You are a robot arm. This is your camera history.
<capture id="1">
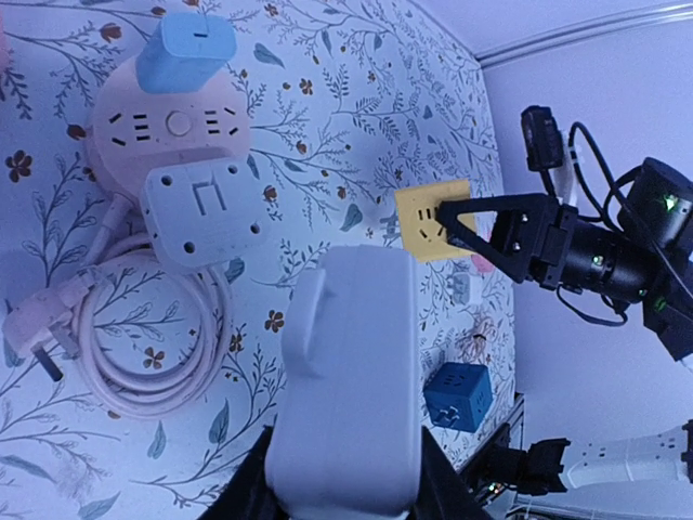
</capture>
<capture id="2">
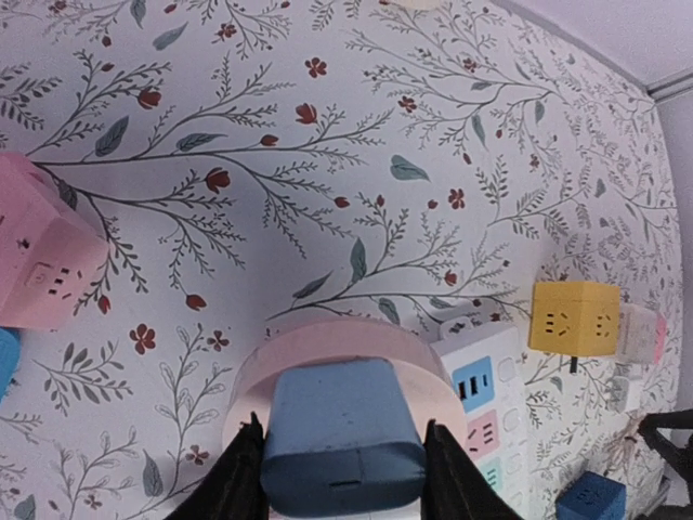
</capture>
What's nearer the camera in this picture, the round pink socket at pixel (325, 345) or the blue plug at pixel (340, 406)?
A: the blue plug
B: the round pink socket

A

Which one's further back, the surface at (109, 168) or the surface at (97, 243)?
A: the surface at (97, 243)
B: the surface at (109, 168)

B

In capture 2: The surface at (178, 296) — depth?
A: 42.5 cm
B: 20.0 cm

B

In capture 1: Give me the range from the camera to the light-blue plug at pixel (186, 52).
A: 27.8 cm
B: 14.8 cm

B

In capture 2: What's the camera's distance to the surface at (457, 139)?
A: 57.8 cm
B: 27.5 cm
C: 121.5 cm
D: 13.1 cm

B

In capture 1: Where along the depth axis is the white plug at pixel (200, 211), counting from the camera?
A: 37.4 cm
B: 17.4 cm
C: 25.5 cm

B

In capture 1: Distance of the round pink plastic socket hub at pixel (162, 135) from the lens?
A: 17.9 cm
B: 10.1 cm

A

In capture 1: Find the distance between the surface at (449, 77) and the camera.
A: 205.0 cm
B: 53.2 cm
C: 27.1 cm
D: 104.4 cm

B

